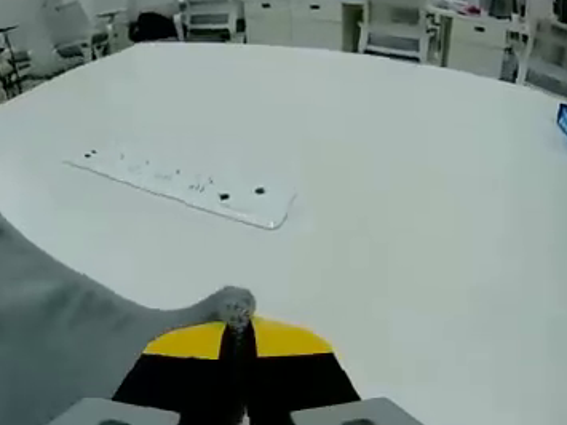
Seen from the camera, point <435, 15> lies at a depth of 2.0 meters.
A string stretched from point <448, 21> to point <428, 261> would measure 2.5 meters.
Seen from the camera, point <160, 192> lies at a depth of 0.3 meters.
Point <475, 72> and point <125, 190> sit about 2.5 meters from each other.
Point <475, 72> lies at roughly 2.0 meters from the camera.
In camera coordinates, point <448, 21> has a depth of 2.0 meters.
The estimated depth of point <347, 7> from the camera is 2.1 meters.
